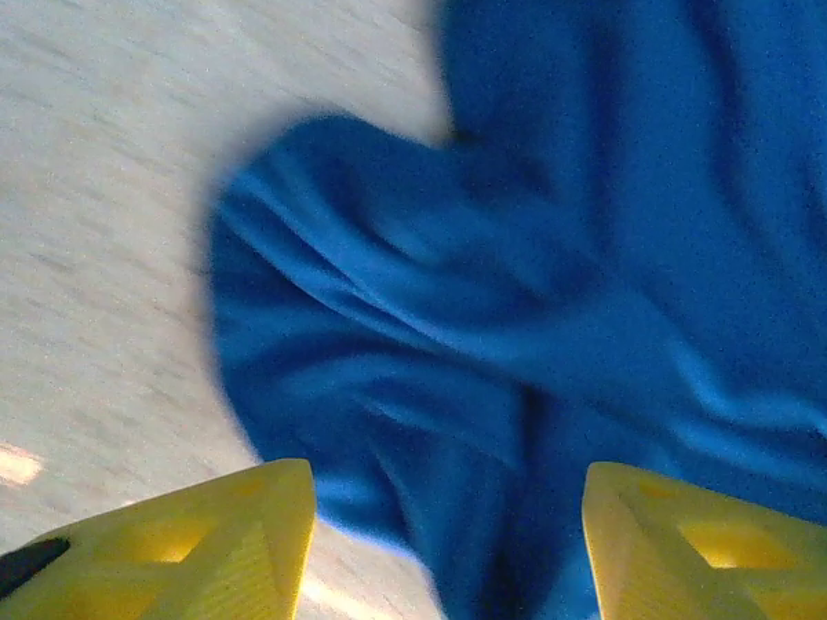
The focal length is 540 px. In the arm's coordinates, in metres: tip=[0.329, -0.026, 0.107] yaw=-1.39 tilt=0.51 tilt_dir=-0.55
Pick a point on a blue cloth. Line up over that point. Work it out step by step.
Blue cloth: pixel (629, 272)
Spot straight below the gripper: (355, 369)
Error right in the image ≈ 0.107 m
Error up in the image ≈ 0.030 m
Image right, in the arm's axes = (cos(yaw), sin(yaw)) = (cos(-1.39), sin(-1.39)) = (0.180, -0.984)
Image up, in the arm's axes = (-sin(yaw), cos(yaw)) = (0.984, 0.180)
Move = error right × image right + error up × image up = 0.107 × (0.180, -0.984) + 0.030 × (0.984, 0.180) = (0.049, -0.100) m
Target = tip + move = (0.329, -0.026) + (0.049, -0.100) = (0.378, -0.126) m
Length of the move = √(0.049² + (-0.100)²) = 0.111 m
Lined up before moving (within 0.02 m)? 0.111 ≥ 0.02, so no
